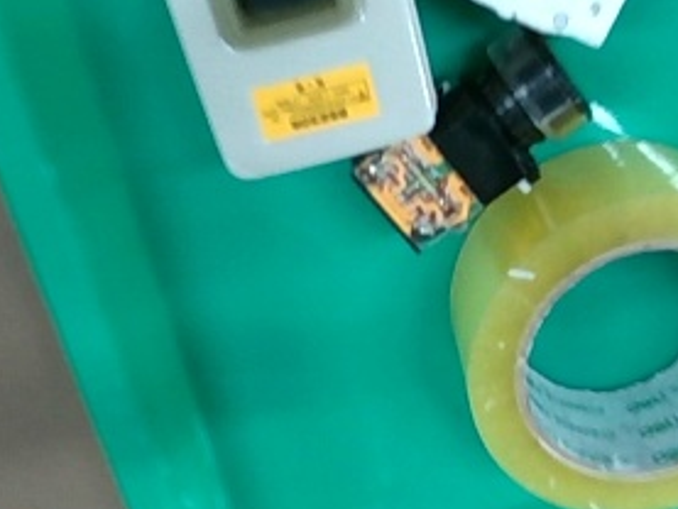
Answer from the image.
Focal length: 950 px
Please tell me the depth of point x=1, y=174 as seen from the camera. (in m) Use a full sentence.
Answer:
From where the picture was taken, point x=1, y=174 is about 0.27 m away.
Say the depth of point x=182, y=6. (in m) Use a full sentence.
Answer:
Point x=182, y=6 has a depth from the camera of 0.23 m.
Checking: how far is point x=564, y=365 from my camera right now, in m? Use a full sentence.
Answer:
The camera's distance to point x=564, y=365 comes out to 0.33 m.
